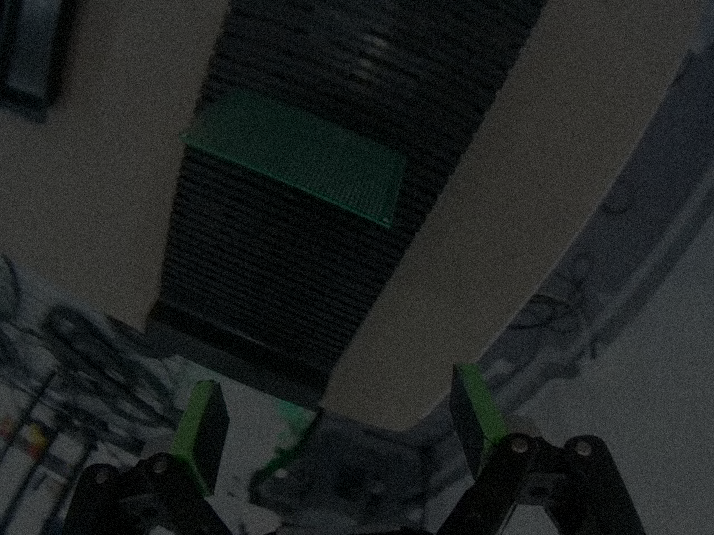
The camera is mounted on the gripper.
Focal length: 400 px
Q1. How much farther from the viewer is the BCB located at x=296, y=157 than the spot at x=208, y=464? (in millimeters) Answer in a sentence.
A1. Seen from the camera, the BCB located at x=296, y=157 lies further off than the spot at x=208, y=464 by about 101 millimetres.

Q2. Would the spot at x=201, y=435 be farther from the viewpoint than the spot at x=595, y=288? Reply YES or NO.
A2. NO

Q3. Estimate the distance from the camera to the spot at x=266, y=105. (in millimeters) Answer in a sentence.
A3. In this image, the depth of the spot at x=266, y=105 is roughly 232 millimetres.

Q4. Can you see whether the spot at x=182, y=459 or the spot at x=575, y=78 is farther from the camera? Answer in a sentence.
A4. Ranking the spot at x=182, y=459 and the spot at x=575, y=78 by depth, the farther comes out as the spot at x=575, y=78.

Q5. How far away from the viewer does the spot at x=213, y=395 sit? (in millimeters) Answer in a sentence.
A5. Looking through the camera, the spot at x=213, y=395 is about 128 millimetres away.

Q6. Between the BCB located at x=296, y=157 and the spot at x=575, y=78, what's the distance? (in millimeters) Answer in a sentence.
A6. The distance separating the BCB located at x=296, y=157 and the spot at x=575, y=78 is roughly 193 millimetres.

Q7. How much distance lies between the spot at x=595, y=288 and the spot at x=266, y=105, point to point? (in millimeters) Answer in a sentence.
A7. The spot at x=595, y=288 and the spot at x=266, y=105 sit about 1531 millimetres from each other.

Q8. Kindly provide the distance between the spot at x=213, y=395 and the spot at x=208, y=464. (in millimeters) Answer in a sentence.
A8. The real-world distance between the spot at x=213, y=395 and the spot at x=208, y=464 is approximately 27 millimetres.

